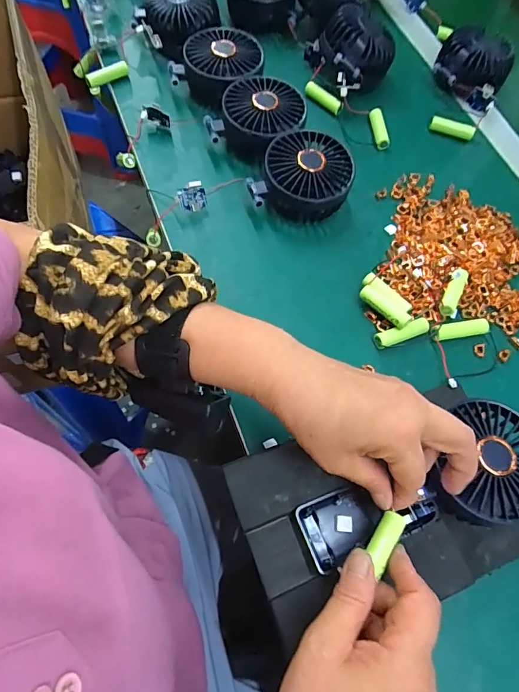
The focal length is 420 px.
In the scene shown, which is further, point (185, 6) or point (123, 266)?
point (185, 6)

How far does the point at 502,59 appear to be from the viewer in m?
0.496

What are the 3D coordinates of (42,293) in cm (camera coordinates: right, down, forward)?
(-12.9, -3.1, 24.9)

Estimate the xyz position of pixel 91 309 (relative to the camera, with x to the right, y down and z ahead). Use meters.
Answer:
(-0.098, -0.021, 0.245)

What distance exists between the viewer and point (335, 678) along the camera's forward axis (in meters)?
0.203

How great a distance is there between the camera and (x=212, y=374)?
0.259 m

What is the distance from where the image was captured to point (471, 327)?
38.3cm

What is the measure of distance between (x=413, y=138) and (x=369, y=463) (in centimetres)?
40.2

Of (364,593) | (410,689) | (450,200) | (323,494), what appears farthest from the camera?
(450,200)

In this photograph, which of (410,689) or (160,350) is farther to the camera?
(160,350)

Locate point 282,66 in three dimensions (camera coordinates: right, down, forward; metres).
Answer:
(0.030, -0.353, 0.536)

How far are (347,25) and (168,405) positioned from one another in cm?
46.5

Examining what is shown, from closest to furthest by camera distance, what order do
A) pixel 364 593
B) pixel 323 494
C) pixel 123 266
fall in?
1. pixel 364 593
2. pixel 123 266
3. pixel 323 494

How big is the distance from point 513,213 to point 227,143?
313 mm

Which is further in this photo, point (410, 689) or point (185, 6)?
point (185, 6)

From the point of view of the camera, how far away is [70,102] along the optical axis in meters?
1.451

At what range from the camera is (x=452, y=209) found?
1.452 ft

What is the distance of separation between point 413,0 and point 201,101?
1.192ft

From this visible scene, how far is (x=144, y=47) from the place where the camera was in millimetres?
502

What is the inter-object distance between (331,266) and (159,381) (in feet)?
0.706

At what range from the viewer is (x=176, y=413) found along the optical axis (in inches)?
11.70

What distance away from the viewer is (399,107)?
19.71 inches

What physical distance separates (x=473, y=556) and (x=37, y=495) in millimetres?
296
